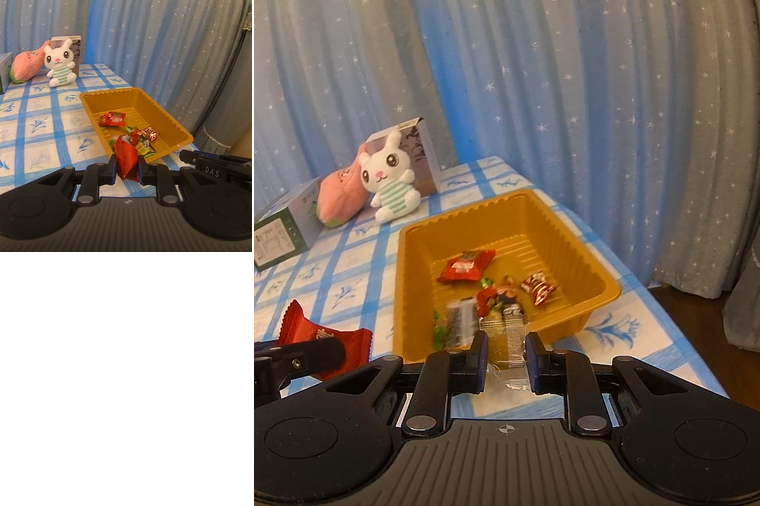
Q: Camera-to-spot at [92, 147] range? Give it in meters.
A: 0.351 m
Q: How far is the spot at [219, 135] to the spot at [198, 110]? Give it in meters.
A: 0.306 m
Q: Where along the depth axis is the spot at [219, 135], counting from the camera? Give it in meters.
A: 1.078 m
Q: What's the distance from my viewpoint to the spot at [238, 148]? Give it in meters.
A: 1.081 m
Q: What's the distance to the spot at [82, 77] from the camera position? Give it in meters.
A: 0.633 m
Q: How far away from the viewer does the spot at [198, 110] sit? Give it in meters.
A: 1.233 m
